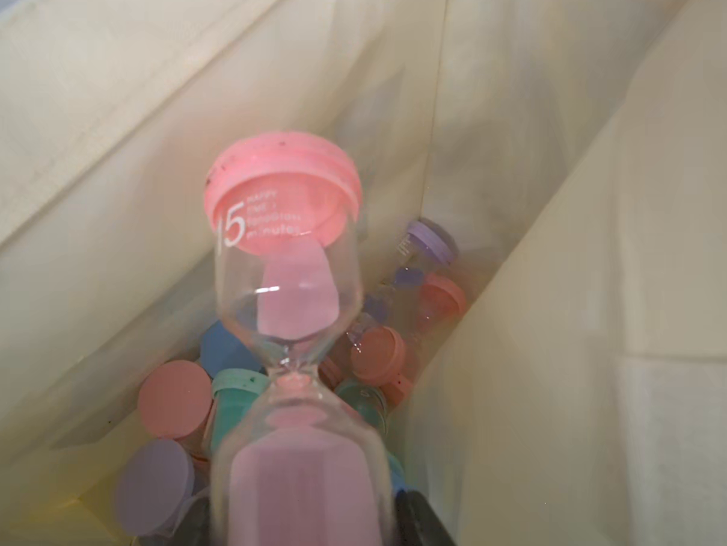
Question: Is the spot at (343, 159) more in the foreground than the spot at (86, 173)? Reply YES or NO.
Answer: NO

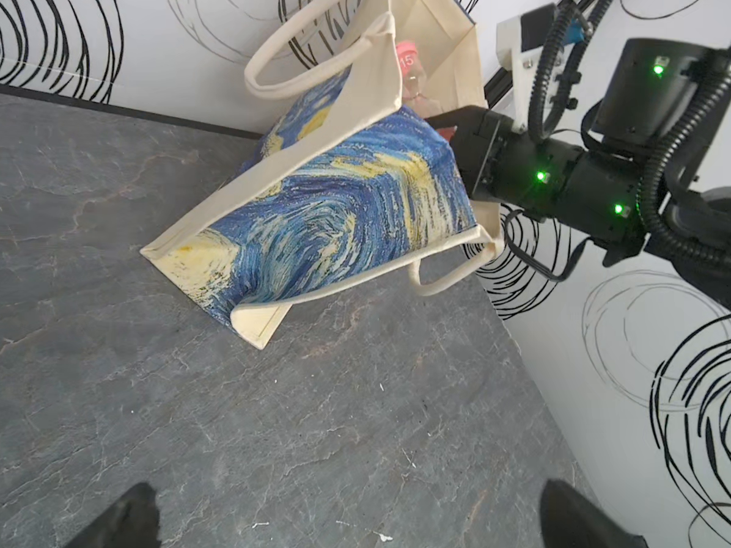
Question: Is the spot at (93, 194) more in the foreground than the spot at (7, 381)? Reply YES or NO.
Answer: NO

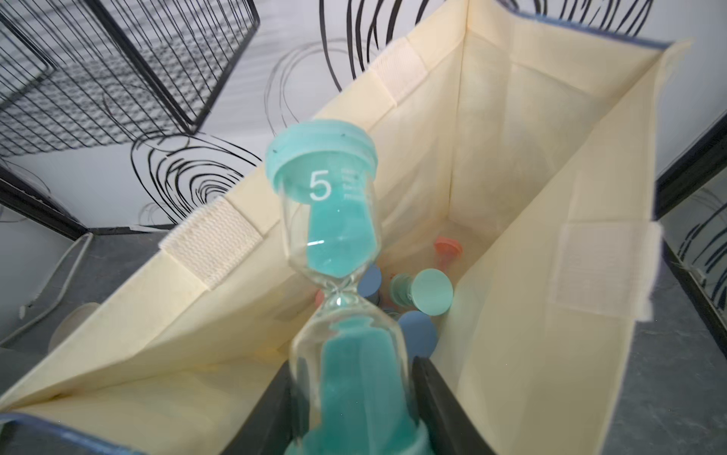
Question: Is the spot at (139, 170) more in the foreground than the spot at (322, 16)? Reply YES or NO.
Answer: NO

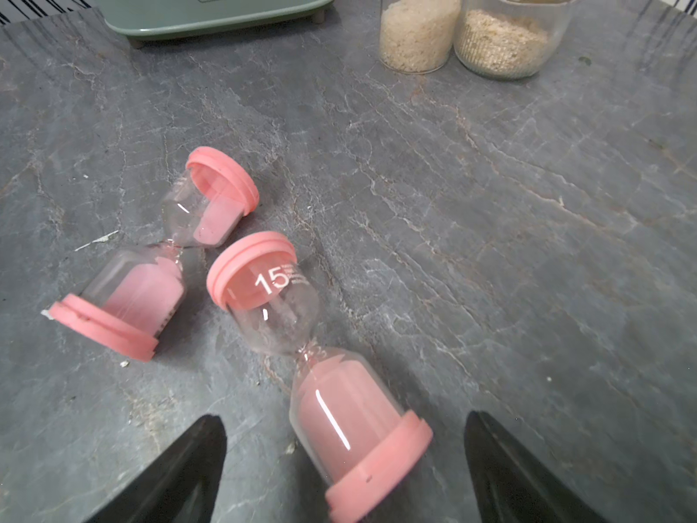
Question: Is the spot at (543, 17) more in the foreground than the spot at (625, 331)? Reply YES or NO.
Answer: NO

